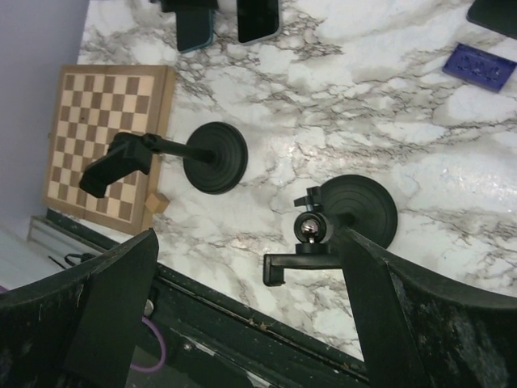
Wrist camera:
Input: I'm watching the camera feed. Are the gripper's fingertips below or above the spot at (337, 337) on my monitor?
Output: Above
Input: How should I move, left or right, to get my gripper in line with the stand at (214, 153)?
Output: Left
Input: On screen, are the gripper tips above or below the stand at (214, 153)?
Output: Below
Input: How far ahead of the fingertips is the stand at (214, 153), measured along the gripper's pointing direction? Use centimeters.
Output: About 27.8 cm
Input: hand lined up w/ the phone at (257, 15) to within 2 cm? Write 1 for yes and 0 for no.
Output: 0
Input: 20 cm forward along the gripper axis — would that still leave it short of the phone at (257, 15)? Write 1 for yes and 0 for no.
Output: 1
